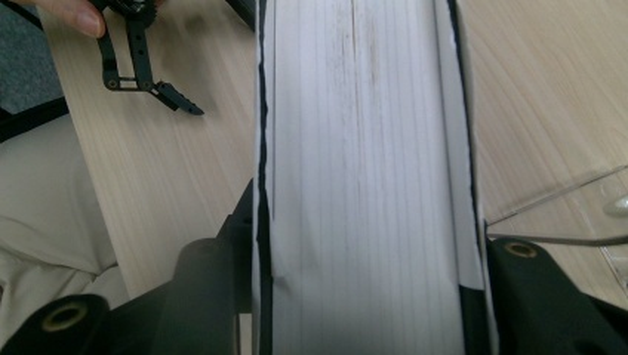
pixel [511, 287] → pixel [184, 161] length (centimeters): 26.6
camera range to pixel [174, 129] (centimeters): 28.4
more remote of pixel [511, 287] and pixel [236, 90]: pixel [236, 90]
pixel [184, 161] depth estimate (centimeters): 27.8
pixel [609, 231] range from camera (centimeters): 25.3
